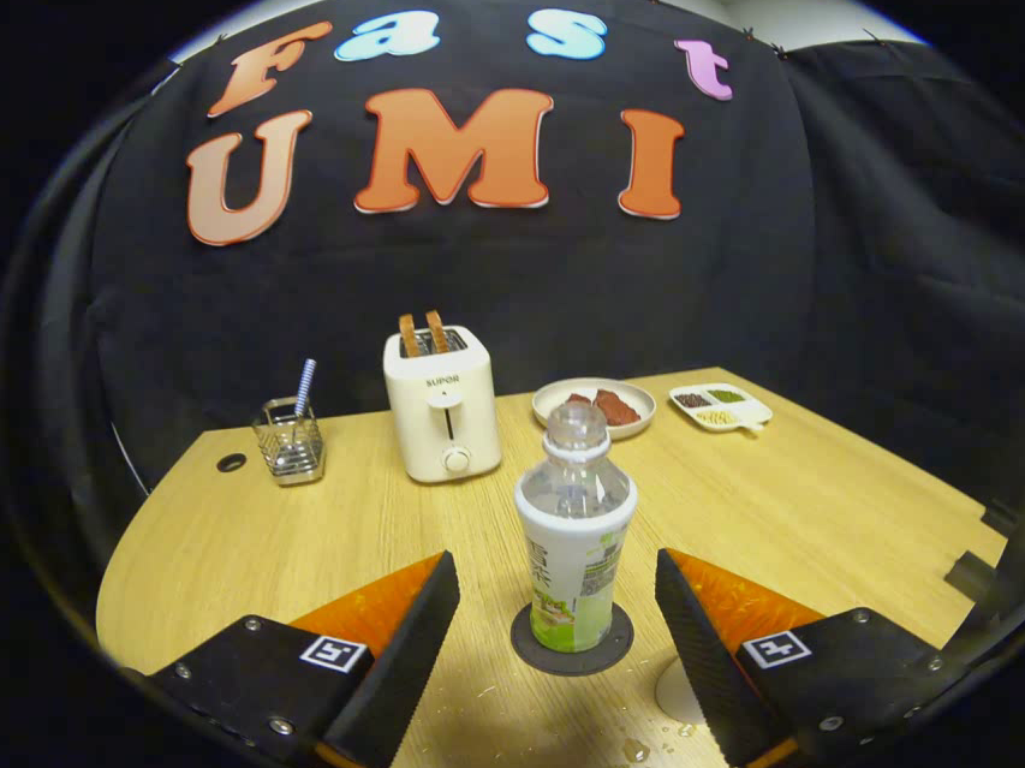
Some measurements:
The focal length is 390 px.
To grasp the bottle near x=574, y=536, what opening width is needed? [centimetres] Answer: It's about 4.6 centimetres across.
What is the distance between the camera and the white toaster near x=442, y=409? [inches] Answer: Around 15.6 inches.
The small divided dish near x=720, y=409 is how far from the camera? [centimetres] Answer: Roughly 60.9 centimetres from the viewpoint.
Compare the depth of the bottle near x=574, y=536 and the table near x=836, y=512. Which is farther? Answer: The table, I'd say.
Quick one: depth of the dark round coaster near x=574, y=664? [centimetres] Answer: Roughly 22.1 centimetres.
